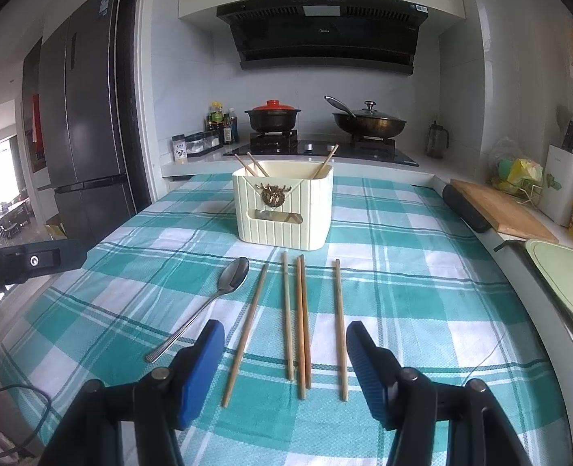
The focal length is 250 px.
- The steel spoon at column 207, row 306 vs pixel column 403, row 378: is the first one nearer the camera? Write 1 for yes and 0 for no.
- 0
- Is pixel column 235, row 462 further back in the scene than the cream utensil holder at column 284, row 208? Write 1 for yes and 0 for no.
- 0
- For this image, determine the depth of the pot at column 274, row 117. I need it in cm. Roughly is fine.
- 98cm
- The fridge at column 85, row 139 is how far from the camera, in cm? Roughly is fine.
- 85cm
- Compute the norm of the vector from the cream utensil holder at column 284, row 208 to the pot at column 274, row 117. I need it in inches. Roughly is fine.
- 29in
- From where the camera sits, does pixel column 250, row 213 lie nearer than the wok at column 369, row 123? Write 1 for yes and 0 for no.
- 1
